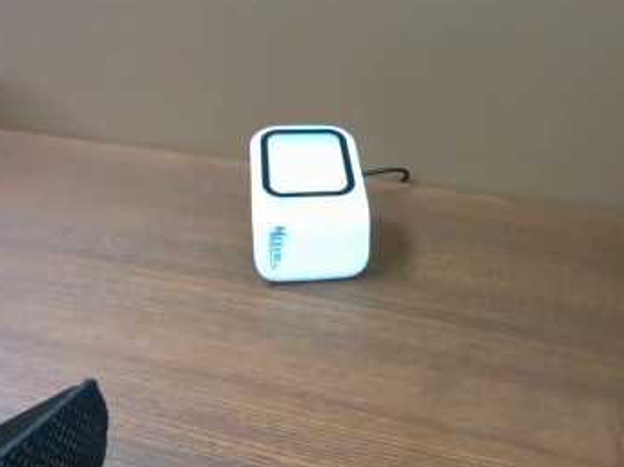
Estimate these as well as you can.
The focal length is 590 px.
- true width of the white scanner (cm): 8.7
